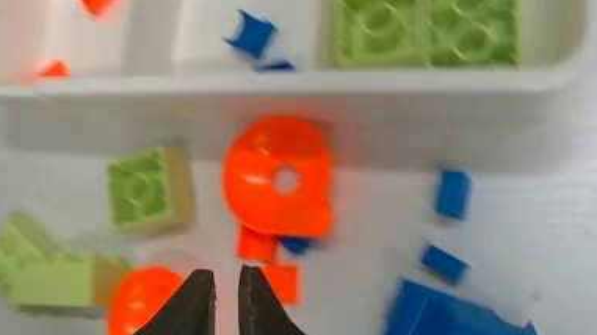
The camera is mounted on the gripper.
the depth move for the orange disc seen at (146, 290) to reach the green brick seen at (149, 185), relative to the camera, is farther
Vertical direction in the photo, the orange disc to the green brick seen at (149, 185): up.
To reach the horizontal middle of the picture, the orange disc must slide right.
